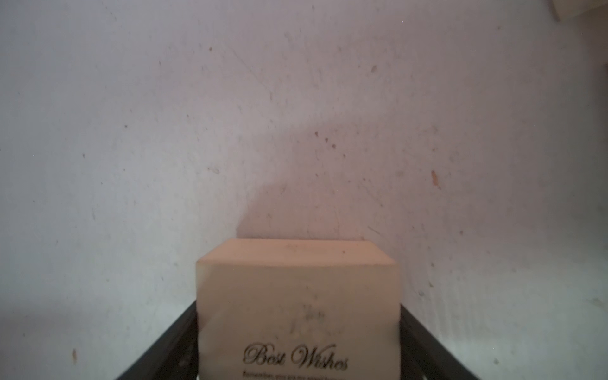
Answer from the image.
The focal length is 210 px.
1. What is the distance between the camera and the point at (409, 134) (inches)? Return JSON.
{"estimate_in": 4.4}
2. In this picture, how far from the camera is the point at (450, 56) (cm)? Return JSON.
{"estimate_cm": 10.9}
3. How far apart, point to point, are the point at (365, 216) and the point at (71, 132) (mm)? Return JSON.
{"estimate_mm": 191}
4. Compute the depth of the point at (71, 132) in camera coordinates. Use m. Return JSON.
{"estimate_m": 0.138}
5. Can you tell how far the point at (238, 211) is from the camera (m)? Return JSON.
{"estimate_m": 0.124}
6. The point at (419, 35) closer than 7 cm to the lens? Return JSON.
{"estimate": false}
